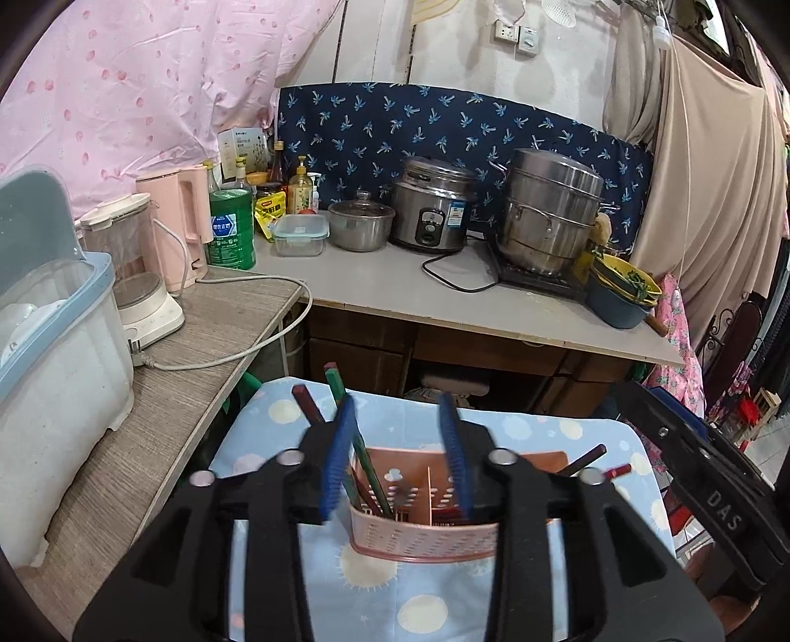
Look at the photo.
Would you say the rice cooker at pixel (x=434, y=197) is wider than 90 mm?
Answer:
Yes.
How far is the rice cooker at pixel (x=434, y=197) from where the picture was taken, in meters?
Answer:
0.760 m.
